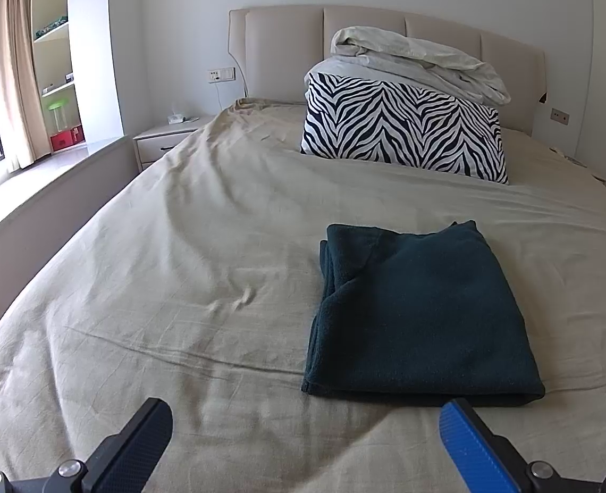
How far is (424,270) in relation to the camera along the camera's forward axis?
1.167 ft

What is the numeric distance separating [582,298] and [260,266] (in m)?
0.49

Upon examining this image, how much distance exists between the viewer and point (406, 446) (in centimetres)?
21.4

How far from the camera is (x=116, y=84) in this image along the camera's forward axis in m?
1.50

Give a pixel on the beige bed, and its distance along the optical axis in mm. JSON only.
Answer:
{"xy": [198, 266], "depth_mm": 406}

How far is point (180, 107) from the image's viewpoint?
188.2 centimetres

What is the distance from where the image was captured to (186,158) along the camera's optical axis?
2.776 ft

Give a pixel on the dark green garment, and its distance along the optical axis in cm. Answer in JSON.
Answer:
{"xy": [421, 314], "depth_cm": 30.3}

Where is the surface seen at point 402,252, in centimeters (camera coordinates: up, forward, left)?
(-0.5, 39.1, -12.3)

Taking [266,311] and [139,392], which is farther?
[266,311]

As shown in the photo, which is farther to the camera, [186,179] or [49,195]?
[49,195]

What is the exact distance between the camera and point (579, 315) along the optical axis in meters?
0.33

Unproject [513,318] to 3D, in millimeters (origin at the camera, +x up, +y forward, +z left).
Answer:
(-65, 281, -217)

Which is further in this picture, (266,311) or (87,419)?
(266,311)

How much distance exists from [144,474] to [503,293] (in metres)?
0.36

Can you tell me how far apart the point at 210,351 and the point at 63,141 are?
7.328ft

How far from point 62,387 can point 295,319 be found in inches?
10.24

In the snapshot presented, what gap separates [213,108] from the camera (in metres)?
1.88

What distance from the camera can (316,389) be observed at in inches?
10.20
